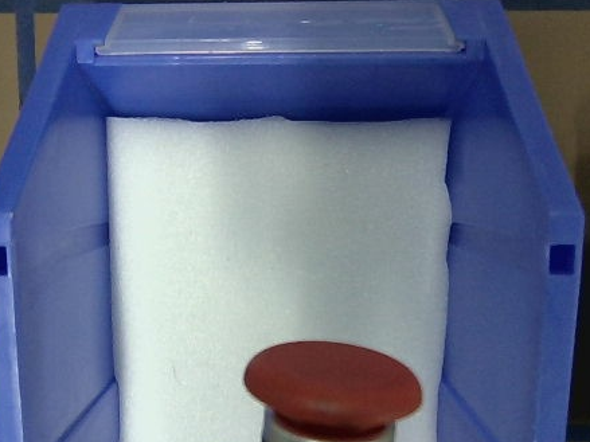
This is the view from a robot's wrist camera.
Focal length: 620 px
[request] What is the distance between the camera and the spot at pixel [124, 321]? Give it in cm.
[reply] Approximately 31.5 cm
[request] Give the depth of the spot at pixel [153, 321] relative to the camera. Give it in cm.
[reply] Approximately 31.5 cm
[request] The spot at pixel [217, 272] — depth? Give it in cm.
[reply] Approximately 31.5 cm
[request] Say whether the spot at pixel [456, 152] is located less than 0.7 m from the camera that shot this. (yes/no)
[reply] Yes
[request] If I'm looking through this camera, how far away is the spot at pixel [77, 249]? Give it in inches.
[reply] Approximately 10.6 in
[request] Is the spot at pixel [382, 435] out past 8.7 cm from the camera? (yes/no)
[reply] Yes
